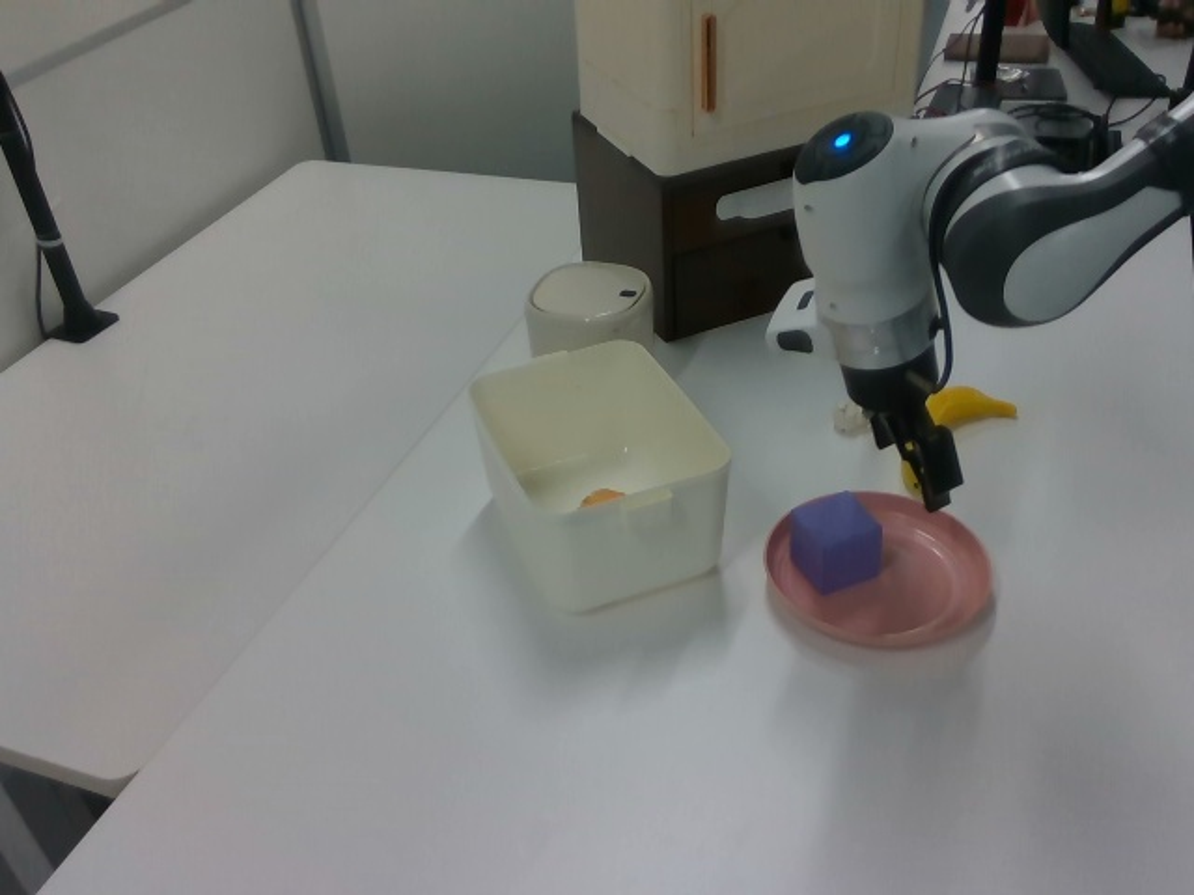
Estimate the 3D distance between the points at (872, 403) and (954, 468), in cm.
8.5
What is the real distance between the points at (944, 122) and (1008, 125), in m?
0.04
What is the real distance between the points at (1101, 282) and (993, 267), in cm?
8.0
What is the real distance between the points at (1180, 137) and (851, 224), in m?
0.20
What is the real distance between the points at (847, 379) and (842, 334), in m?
0.07
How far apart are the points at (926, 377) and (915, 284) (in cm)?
9.6
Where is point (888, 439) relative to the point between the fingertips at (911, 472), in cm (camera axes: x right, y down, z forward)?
-1.3, -3.0, 2.9
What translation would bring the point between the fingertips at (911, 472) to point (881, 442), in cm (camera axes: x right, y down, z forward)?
-1.9, -2.7, 2.9
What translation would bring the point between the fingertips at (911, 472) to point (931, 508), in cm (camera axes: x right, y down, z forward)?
0.6, 2.9, -4.1
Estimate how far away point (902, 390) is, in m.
0.89
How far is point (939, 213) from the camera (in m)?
0.78
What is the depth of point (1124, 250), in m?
0.73
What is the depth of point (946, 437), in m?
0.89
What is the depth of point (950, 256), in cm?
75.6
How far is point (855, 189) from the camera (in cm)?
76.1
